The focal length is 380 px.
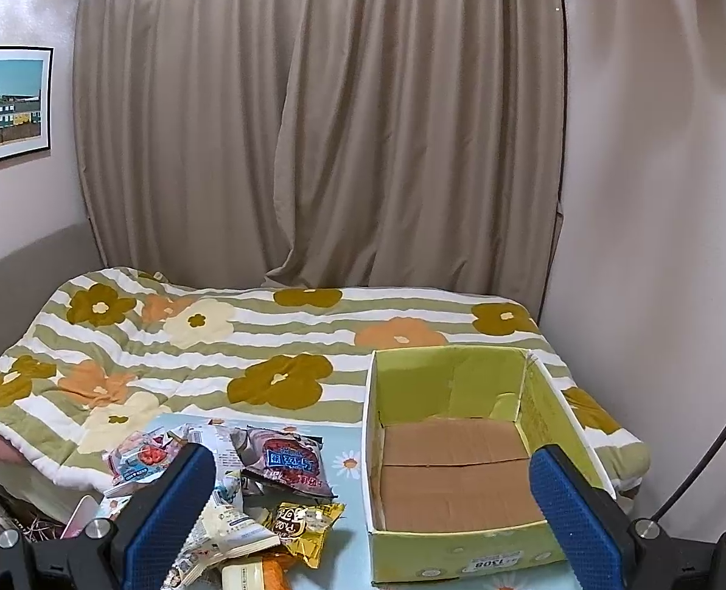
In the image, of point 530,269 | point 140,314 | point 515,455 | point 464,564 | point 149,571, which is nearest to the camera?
point 149,571

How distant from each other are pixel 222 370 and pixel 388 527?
72.4 cm

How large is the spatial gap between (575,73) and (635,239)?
0.753 m

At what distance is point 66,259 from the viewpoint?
123.1cm

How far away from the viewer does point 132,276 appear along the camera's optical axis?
1419mm

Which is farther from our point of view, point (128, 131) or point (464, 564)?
point (128, 131)

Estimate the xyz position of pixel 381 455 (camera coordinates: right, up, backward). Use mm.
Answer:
(25, -216, -469)

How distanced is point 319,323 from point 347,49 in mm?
1082

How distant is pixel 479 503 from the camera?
0.384m

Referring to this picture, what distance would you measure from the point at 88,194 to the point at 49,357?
36.52 inches

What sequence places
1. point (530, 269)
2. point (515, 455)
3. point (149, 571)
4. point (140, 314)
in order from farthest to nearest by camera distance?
1. point (530, 269)
2. point (140, 314)
3. point (515, 455)
4. point (149, 571)

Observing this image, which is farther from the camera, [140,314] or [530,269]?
[530,269]

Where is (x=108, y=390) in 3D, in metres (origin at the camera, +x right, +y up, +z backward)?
(-0.704, -0.239, -0.830)

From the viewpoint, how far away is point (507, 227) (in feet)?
4.849

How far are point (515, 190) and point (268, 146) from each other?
1022mm

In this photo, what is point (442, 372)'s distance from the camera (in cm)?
53.0

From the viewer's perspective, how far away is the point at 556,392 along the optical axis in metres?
0.427

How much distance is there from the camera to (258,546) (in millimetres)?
276

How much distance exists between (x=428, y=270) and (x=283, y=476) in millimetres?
1287

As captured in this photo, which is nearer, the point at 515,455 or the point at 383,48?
the point at 515,455

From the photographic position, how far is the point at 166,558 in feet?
0.219

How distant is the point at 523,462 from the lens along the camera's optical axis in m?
0.444

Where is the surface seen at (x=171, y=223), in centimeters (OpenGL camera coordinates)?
(-88.9, 35.6, -156.2)
